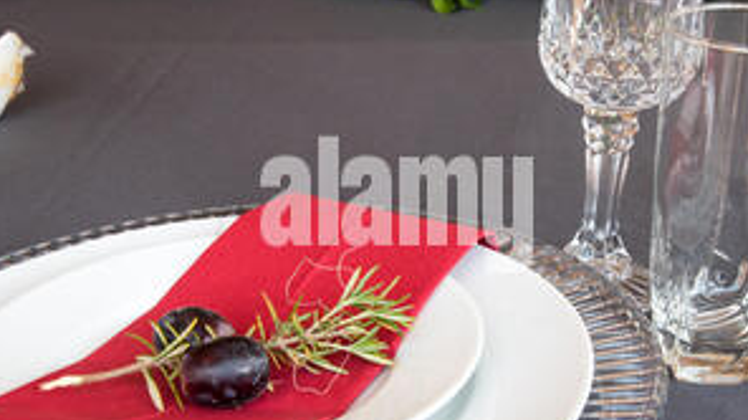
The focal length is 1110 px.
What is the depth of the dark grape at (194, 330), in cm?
47.3
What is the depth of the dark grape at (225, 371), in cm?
43.8
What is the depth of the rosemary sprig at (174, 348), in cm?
47.7
